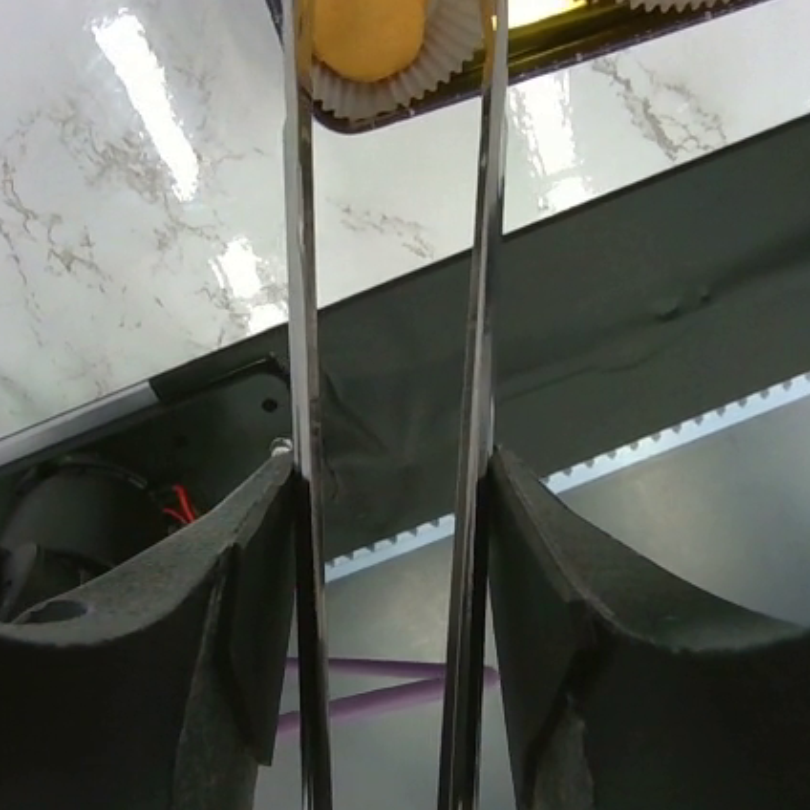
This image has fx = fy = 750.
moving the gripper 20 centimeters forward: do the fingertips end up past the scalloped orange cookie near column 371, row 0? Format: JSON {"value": true}
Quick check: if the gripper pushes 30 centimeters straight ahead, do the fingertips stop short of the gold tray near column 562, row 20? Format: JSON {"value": false}
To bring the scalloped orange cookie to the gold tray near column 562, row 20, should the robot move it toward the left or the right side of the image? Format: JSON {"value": "right"}
